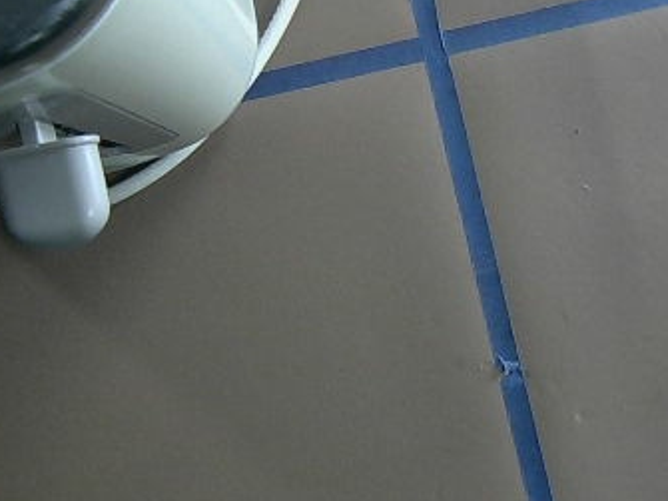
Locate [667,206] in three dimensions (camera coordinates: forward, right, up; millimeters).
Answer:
(363, 134, 18)

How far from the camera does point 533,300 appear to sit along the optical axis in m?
0.367

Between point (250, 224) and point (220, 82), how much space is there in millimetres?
77

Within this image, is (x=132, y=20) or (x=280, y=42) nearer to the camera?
(x=132, y=20)

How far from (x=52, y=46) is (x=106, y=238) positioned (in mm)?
183

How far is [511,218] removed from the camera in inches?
14.49

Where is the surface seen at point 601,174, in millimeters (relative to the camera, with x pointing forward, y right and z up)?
(365, 108, 31)

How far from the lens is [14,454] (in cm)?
38.3

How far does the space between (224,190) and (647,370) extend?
0.605 ft

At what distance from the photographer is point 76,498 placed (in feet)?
1.251

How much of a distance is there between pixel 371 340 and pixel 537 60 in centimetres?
13.1

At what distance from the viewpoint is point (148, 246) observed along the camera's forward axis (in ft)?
1.244

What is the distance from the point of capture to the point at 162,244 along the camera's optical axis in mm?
379

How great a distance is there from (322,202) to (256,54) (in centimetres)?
6.3

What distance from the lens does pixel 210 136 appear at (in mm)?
377

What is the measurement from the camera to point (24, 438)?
1.256 feet

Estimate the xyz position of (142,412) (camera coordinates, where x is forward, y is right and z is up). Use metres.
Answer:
(0.379, -0.075, -0.064)

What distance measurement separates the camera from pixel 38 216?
0.242 metres

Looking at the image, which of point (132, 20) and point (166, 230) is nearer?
point (132, 20)

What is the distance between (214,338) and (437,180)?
109 millimetres

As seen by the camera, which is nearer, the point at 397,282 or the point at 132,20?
the point at 132,20
